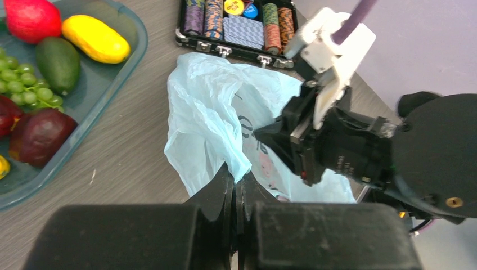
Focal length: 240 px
1. Suppose two copies of the dark red fruit at (45, 126) slid sideways at the same speed in opposite directions. Which way, right or left, is the one that exits the photo first going?
left
2. Once the photo is flipped top to bottom, which side of the frame holds the dark red fruit at (45, 126), right or left?
left
